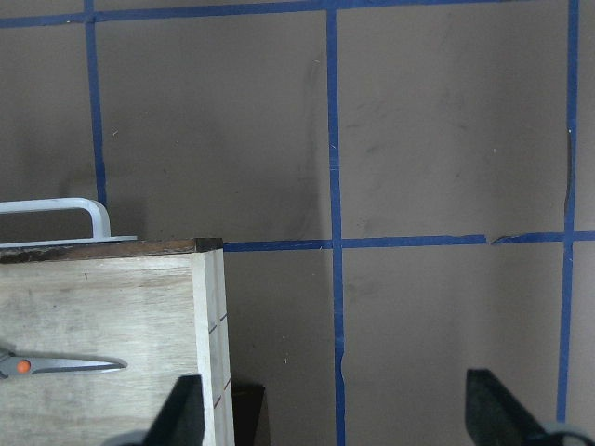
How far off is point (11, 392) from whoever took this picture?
13.8 inches.

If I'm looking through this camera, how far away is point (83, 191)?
17.8 inches.

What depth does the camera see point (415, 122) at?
17.1 inches.

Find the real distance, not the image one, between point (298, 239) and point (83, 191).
9.1 inches.

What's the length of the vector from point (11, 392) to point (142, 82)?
12.0 inches.

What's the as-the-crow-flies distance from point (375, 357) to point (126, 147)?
13.5 inches.

